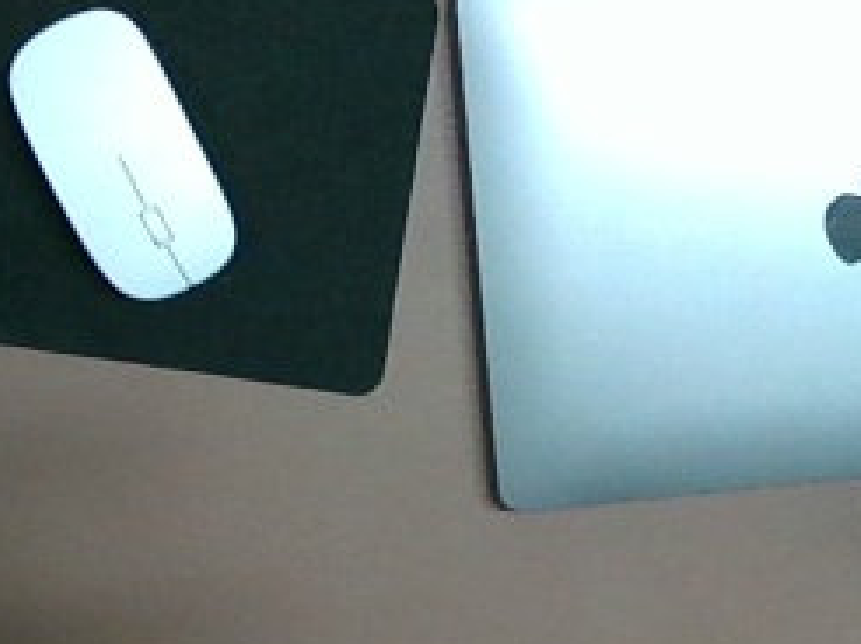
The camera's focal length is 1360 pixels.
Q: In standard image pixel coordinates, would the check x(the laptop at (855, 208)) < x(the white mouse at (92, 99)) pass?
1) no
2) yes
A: 1
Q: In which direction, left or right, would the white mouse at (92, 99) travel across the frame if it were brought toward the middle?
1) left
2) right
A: 2
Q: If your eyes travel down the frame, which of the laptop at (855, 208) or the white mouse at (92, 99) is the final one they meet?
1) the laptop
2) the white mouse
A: 1
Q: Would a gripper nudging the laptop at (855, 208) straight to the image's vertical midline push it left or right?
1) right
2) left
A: 2
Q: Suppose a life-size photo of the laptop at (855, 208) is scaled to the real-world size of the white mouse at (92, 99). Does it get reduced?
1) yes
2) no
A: 1
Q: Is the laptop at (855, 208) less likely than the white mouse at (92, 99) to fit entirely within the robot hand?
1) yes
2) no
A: 1
